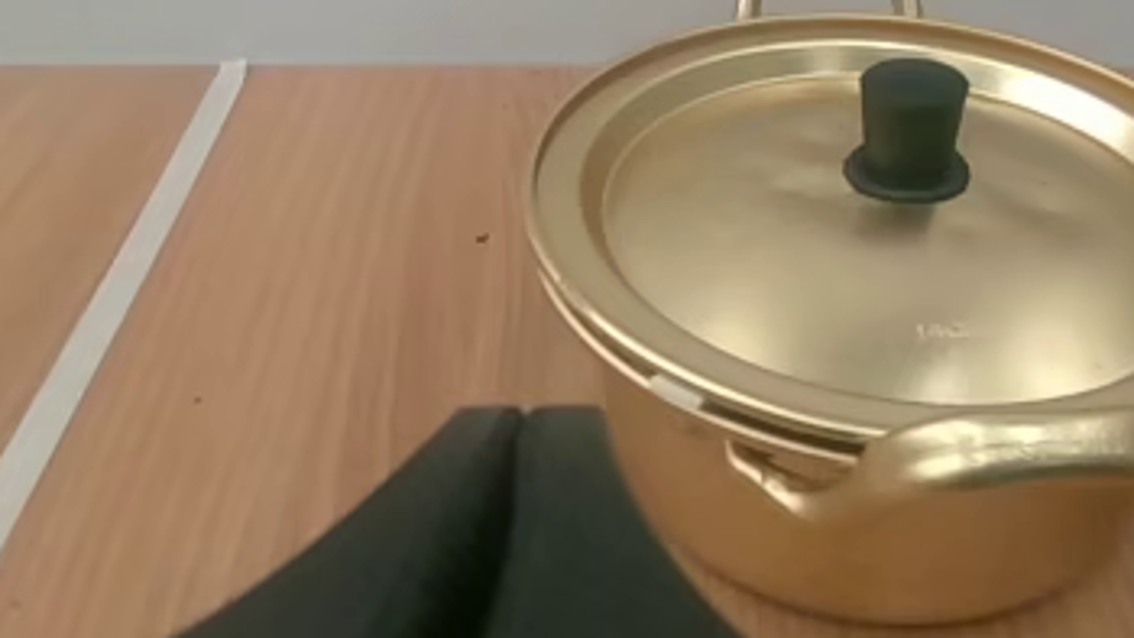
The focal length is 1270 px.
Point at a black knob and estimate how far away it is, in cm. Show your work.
Pixel: (912, 127)
Endpoints: (907, 56), (907, 202)
Size in the image = 202 - 56 = 146 px
Actual size ~ 3.2 cm
Depth = focal length * actual size / size in the image = 1270 * 3.2 / 146 = 27.8 cm
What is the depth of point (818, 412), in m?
0.222
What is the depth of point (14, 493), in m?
0.299
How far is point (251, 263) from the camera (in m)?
0.381
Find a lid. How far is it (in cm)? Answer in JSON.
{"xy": [720, 215], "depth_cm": 28.0}
